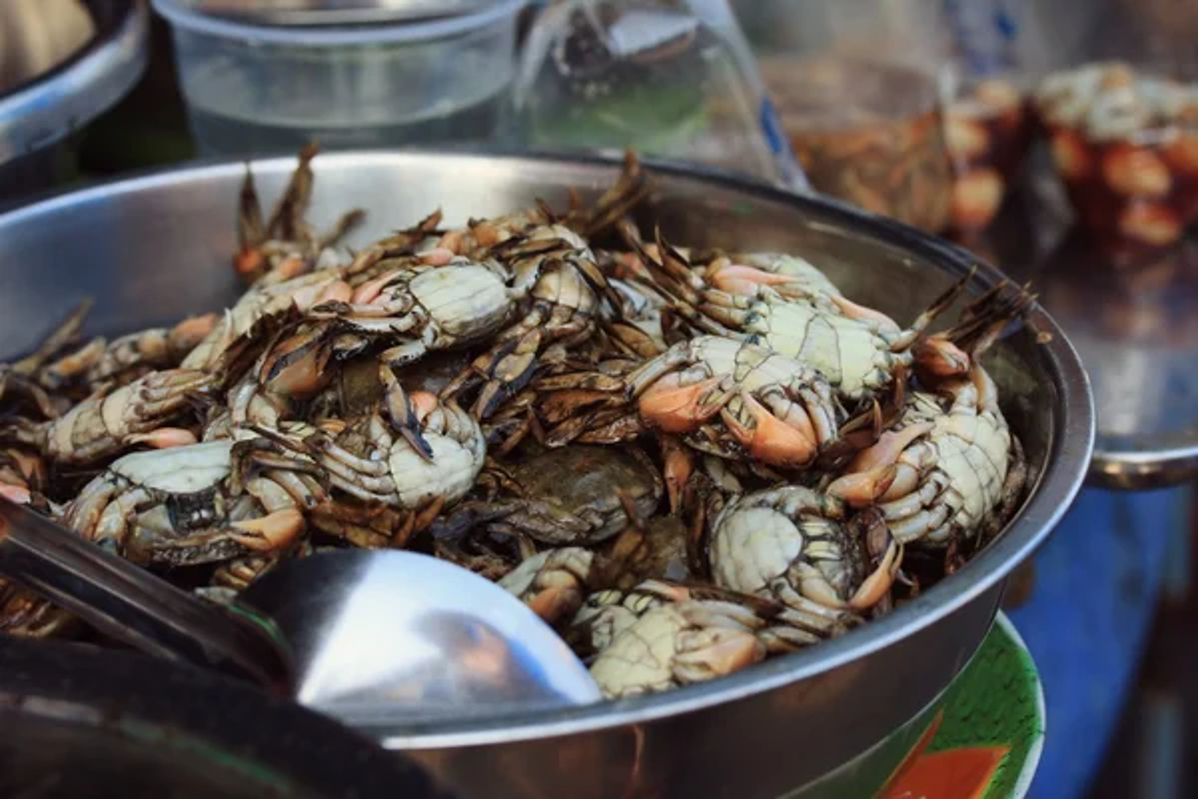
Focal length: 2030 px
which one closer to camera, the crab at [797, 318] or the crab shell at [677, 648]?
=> crab shell
